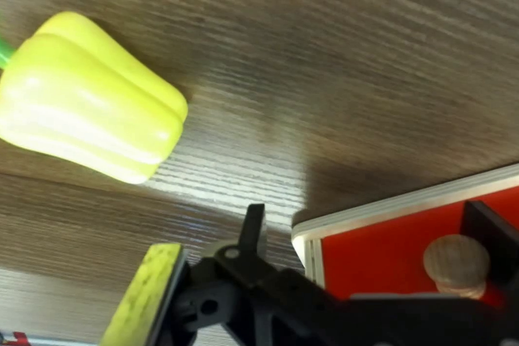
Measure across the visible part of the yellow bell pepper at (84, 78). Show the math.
Physical size ≈ 5.0 cm
Edge pixels: (58, 157), (101, 28)
Size in the image = sqrt((101 - 58)^2 + (157 - 28)^2) = 136 px
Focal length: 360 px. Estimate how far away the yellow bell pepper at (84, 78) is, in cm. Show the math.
Depth = focal length * physical size / size in the image = 360 * 5.0 / 136 = 13.2 cm
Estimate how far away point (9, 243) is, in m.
0.218
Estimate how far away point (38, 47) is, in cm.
11.5
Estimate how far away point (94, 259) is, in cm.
22.7
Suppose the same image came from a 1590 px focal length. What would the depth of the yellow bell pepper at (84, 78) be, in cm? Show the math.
Depth = focal length * physical size / size in the image = 1590 * 5.0 / 136 = 58.5 cm
